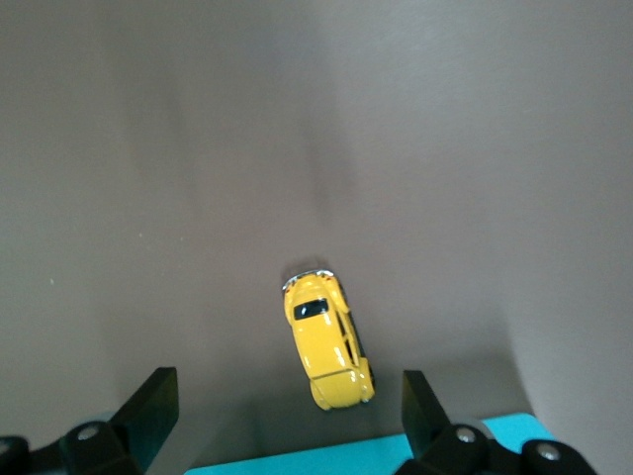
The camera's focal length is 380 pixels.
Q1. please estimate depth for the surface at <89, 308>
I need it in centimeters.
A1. 32.6 centimetres

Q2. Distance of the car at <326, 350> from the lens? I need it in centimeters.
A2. 27.4 centimetres

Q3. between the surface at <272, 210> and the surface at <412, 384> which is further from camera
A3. The surface at <272, 210>

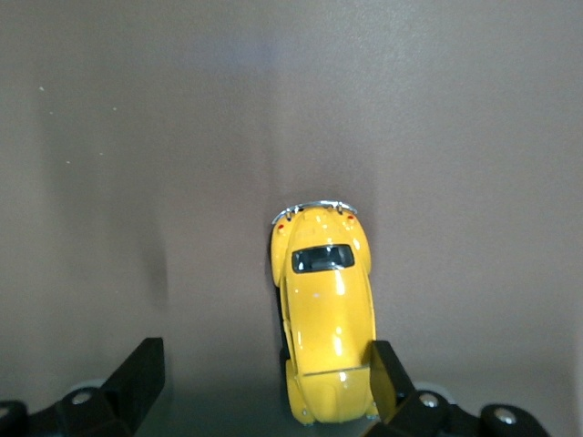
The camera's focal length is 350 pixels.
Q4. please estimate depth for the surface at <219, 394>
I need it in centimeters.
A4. 18.0 centimetres

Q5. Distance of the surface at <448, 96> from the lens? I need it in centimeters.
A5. 17.0 centimetres

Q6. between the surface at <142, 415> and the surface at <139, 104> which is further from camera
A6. The surface at <139, 104>

